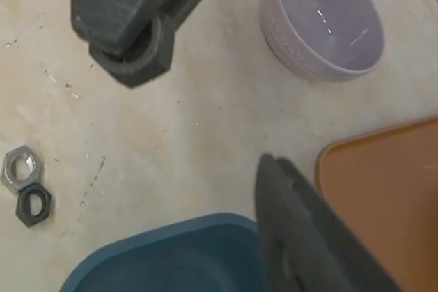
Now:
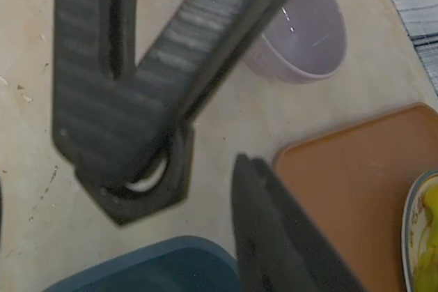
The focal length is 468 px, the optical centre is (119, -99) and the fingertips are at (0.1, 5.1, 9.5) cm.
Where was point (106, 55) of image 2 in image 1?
out of view
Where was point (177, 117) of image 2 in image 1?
[155, 5]
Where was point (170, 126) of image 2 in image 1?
[151, 11]
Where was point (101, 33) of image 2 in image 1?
out of view
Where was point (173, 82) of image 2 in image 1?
out of view
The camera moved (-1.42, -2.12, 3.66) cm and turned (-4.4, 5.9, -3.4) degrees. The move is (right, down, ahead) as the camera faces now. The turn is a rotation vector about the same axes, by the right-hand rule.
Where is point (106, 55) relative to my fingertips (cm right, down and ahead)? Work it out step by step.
In image 1: out of view, so can't triangulate
Estimated depth ≈ 8.8 cm
Right of the camera ≈ -0.2 cm
Down from the camera ≈ 2.7 cm
From the fingertips = (right, down, depth) - fingertips = (-0.2, 2.7, 8.8) - (0.1, 5.1, 9.5) = (-0.3, -2.4, -0.7) cm
Between the fingers? no
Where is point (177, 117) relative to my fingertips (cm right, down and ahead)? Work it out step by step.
In image 1: (155, 5)
Lens distortion: small
Corrected for the turn = (155, 5) rotated by (4.4, -5.9, 3.4) degrees = (102, -32)
Shift in y = -32 - 117 = -149 px
Pixels from centre = -32 - (-99) = 67 px
Depth = (focal length * move down - pixels from centre * move ahead) / shift = (468 * (-2.12) - 67 * 3.66) / (-149) = (-992.16 - 245.22) / (-149) = -1237.38 / (-149) = 8.3 cm
Right of the camera ≈ 1.0 cm
Down from the camera ≈ 3.6 cm
From the fingertips = (right, down, depth) - fingertips = (1.0, 3.6, 8.3) - (0.1, 5.1, 9.5) = (0.9, -1.5, -1.2) cm
Between the fingers? no
